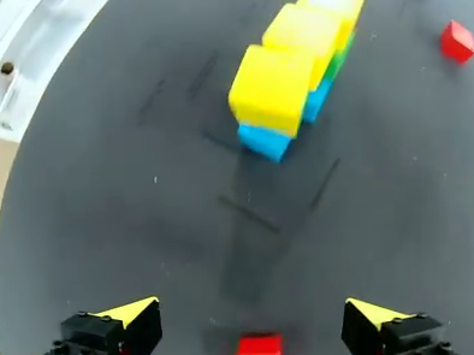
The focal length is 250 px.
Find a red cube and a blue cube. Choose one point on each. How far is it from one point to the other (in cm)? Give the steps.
Red cube: pixel (259, 354), depth ≈ 15.4 cm
Blue cube: pixel (270, 143), depth ≈ 16.1 cm
Gap in the image plane ≈ 14.2 cm
Depth gap = 16.1 − 15.4 = 0.7 cm
Distance = √(gap in the image plane² + depth gap²) = √(14.2² + 0.7²) = 14.2 cm
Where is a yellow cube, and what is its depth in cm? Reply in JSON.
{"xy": [270, 87], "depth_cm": 9.4}
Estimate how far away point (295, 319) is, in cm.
17.8
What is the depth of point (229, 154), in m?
0.19
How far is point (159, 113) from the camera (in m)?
0.20
